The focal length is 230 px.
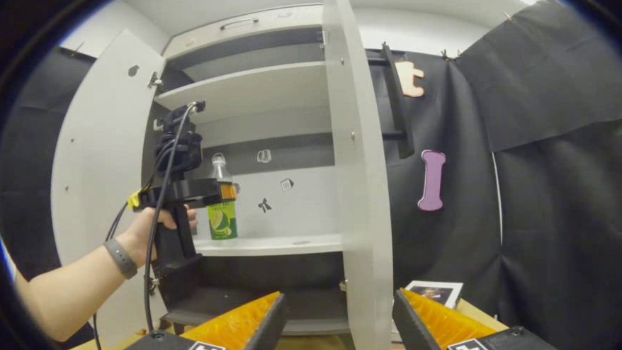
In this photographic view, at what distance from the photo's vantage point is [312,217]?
27.36 inches

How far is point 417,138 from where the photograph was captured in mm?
914

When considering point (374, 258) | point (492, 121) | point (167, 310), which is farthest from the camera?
point (492, 121)

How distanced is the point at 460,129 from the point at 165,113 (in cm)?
117.8

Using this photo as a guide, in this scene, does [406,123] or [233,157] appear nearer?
[406,123]

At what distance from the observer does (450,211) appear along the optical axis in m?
0.853

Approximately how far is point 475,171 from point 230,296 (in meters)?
1.138

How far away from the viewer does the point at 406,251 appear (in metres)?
0.862

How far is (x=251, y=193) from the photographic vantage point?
71.6 centimetres

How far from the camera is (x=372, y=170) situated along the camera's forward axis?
157 millimetres

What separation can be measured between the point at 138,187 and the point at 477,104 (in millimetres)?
1397

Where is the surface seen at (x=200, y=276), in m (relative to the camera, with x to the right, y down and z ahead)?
(-0.396, 0.376, 0.643)

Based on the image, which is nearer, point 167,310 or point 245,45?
point 167,310

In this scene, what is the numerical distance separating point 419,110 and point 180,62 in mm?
991

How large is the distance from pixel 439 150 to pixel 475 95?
44.9 centimetres

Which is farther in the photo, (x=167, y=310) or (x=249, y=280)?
(x=249, y=280)

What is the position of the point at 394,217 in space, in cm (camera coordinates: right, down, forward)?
(34.8, 19.6, 87.9)

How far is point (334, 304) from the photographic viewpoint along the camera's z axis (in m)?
0.488

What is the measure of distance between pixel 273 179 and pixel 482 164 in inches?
36.17

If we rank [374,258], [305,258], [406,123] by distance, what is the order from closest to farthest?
1. [374,258]
2. [406,123]
3. [305,258]

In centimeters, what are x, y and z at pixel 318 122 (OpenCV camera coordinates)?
(2.2, -19.5, 72.8)

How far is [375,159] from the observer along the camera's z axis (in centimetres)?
15.8

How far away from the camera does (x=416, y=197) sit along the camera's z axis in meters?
0.883
